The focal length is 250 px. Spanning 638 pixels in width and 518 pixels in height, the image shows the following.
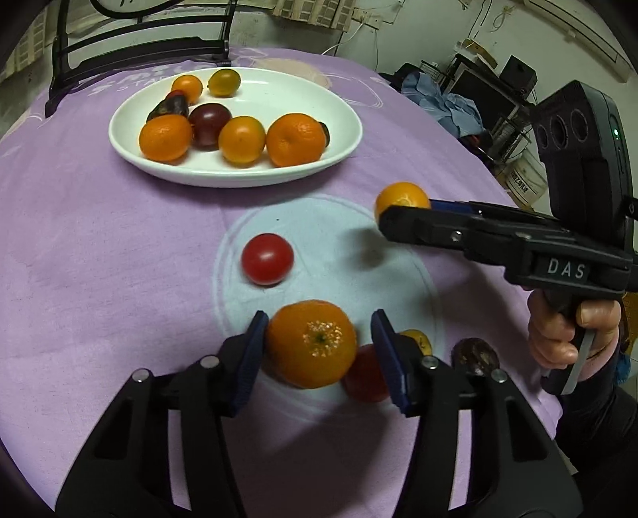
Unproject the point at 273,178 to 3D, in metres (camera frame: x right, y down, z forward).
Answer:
(-0.029, -0.048, 0.150)

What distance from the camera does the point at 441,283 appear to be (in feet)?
0.60

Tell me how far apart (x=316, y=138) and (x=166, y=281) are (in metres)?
0.14

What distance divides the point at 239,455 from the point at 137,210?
0.530 ft

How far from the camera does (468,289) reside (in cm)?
19.1

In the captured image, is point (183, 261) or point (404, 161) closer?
point (183, 261)

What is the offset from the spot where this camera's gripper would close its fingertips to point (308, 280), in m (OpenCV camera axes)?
(-0.006, -0.018, 0.020)

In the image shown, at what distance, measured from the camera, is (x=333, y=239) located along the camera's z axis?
0.576 feet

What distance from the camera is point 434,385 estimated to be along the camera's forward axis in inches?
2.41

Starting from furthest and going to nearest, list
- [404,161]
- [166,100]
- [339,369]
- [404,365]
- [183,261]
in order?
[404,161]
[166,100]
[183,261]
[339,369]
[404,365]

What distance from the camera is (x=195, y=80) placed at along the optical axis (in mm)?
202

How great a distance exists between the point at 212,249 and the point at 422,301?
0.15m

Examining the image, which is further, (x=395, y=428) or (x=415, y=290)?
(x=415, y=290)

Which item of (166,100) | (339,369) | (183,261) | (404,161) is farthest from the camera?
(404,161)

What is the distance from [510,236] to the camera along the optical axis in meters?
0.07

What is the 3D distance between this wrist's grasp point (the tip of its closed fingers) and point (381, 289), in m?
0.06

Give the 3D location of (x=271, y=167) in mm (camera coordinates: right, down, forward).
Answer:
(-38, -69, 187)

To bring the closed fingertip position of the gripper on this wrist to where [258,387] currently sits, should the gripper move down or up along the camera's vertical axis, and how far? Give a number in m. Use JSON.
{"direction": "down", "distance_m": 0.032}

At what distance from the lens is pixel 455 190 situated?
0.28 meters

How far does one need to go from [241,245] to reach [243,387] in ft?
0.32

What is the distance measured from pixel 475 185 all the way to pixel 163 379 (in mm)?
422

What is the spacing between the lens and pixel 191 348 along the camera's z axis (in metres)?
0.10

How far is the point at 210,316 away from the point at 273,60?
1.636 ft

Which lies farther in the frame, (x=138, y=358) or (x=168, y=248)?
(x=168, y=248)

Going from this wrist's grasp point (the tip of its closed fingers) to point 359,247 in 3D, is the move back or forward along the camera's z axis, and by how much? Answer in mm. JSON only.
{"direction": "forward", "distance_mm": 48}

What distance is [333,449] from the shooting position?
9.5cm

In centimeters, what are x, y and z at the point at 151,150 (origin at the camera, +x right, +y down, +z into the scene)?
(-12.1, -7.4, 13.5)
